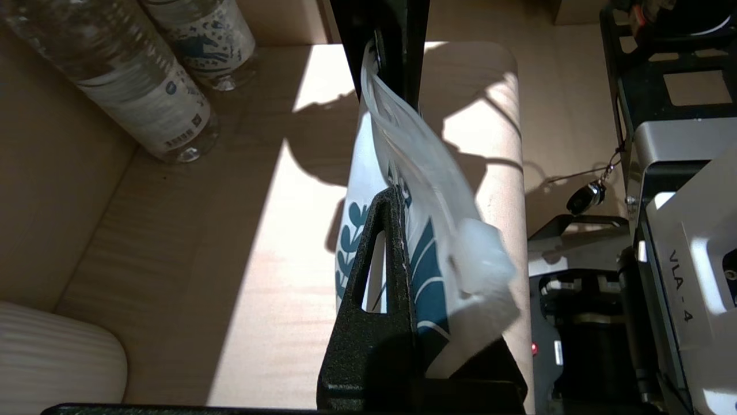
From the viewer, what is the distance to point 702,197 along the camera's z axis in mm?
294

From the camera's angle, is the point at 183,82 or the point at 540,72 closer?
the point at 183,82

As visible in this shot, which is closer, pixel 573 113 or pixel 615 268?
pixel 615 268

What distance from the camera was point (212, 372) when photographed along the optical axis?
0.250 metres

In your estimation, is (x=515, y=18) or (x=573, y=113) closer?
(x=573, y=113)

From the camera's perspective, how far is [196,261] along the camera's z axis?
0.291 meters

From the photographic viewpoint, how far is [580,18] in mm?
1397

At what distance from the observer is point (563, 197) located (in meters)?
1.094

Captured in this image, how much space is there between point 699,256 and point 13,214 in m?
0.516

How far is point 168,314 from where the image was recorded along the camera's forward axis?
0.274 m

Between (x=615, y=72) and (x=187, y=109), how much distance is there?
483mm

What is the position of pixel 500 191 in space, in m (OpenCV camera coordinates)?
(0.099, -0.016, 0.286)

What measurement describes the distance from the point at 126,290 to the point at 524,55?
4.806ft

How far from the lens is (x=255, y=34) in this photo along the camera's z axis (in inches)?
15.28

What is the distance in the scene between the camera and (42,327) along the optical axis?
209 millimetres

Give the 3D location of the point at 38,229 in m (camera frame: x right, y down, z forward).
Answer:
(-0.245, 0.012, 0.271)

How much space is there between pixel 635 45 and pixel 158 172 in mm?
565

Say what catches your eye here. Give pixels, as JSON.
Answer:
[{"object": "white slider", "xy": [486, 260]}, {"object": "bag", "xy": [429, 271]}]
